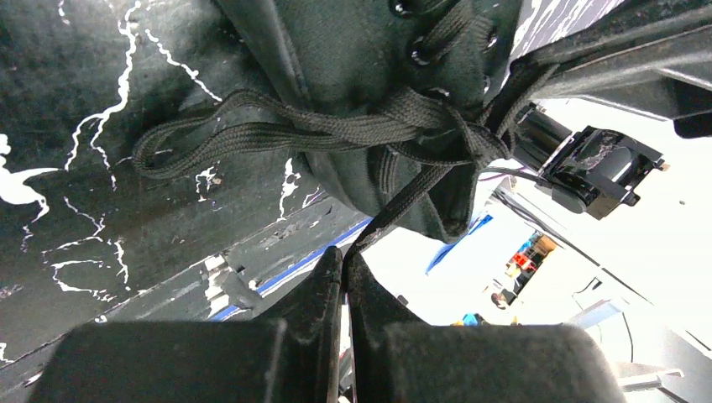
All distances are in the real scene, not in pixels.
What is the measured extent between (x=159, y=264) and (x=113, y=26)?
3.93 inches

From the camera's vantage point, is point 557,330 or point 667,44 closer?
point 557,330

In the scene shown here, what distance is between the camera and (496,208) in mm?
806

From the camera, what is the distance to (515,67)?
0.113 metres

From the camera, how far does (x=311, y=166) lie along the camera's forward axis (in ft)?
0.595

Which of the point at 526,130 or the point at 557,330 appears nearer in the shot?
the point at 557,330

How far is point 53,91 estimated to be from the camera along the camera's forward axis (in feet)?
0.277

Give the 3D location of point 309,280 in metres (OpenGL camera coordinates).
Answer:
(-0.011, -0.021, -0.100)

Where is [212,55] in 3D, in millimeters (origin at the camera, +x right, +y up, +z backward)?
(-41, 45, -108)

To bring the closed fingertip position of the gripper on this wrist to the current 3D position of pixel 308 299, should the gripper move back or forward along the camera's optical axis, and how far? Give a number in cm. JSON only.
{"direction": "back", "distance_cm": 6.3}

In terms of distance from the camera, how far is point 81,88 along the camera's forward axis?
3.48 inches

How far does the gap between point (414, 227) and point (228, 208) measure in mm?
91

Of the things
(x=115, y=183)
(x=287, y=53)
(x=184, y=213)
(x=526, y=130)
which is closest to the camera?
(x=287, y=53)

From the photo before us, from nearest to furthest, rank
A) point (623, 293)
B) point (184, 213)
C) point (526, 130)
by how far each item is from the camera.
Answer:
point (184, 213) < point (526, 130) < point (623, 293)

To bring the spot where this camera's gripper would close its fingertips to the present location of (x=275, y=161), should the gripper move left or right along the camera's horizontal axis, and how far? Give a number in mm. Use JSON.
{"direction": "left", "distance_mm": 31}

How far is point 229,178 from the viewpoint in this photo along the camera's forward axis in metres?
0.149

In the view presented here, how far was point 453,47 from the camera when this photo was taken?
101 mm

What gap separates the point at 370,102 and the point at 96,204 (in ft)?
0.302

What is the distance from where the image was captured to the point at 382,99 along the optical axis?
10.5cm

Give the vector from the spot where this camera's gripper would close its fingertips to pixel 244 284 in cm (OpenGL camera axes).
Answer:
(-6.2, -3.1, -7.4)

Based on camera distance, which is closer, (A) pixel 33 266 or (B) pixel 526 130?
(A) pixel 33 266

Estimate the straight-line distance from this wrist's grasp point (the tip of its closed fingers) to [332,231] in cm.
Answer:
12.3

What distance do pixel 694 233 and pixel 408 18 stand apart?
727 millimetres

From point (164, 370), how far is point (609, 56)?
0.421ft

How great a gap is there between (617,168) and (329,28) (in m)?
0.385

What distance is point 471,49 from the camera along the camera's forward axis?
103 millimetres

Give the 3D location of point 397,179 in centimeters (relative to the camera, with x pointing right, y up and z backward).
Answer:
(2.0, 1.1, -14.9)
